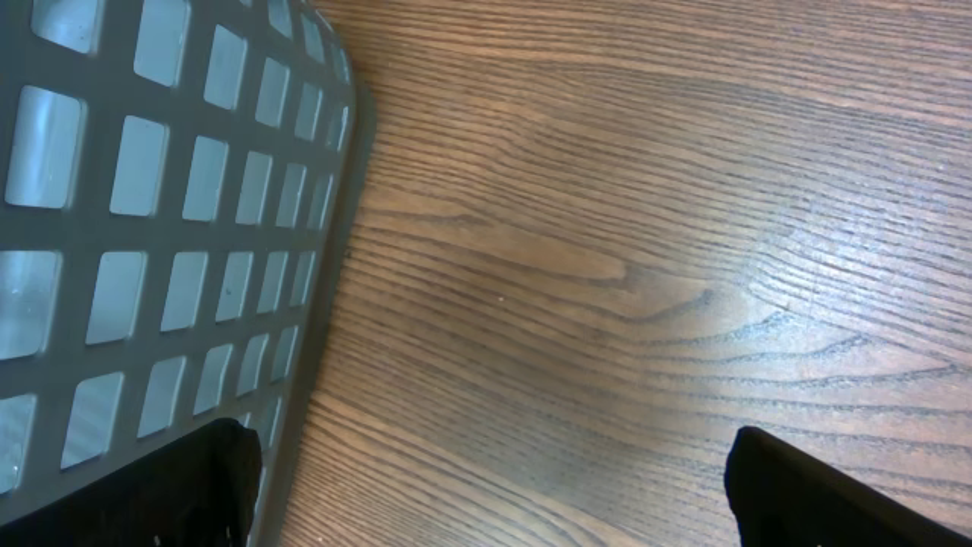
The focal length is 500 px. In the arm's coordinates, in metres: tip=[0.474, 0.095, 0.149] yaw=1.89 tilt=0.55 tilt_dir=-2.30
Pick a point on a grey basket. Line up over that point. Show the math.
Grey basket: pixel (187, 134)
Spot straight below the gripper: (575, 349)
Error right in the picture ~ -0.096 m
Error up in the picture ~ 0.074 m
Picture right, in the arm's axes = (cos(yaw), sin(yaw)) = (cos(1.89), sin(1.89)) = (-0.314, 0.949)
Picture up, in the arm's axes = (-sin(yaw), cos(yaw)) = (-0.949, -0.314)
Move = error right * picture right + error up * picture up = -0.096 * (-0.314, 0.949) + 0.074 * (-0.949, -0.314) = (-0.040, -0.114) m
New position = tip + move = (0.474, 0.095) + (-0.040, -0.114) = (0.434, -0.019) m
Distance to move = sqrt((-0.040)**2 + (-0.114)**2) = 0.121 m
Already lined up (within 0.02 m)? 0.121 >= 0.02, so no
